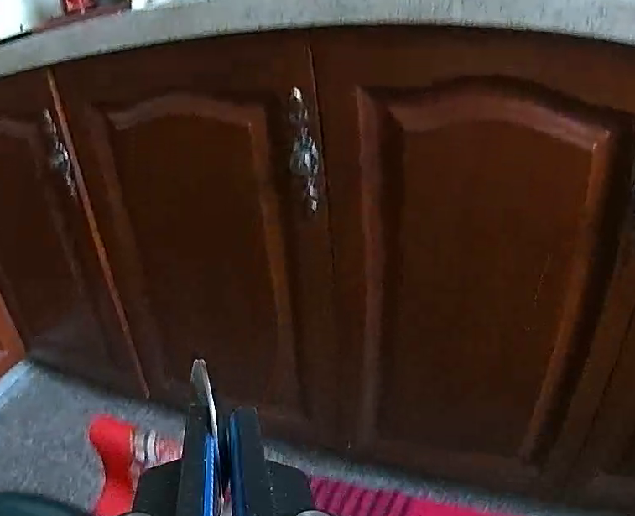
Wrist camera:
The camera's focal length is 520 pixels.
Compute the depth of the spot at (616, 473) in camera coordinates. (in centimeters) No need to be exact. Around 68 cm.
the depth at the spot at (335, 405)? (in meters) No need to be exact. It's about 0.82 m away.
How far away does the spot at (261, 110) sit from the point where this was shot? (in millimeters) Around 593 mm.
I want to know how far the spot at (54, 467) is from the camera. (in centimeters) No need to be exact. Close to 91 cm.
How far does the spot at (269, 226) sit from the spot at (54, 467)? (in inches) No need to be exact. 28 in
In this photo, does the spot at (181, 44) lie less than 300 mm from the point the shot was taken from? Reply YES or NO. NO
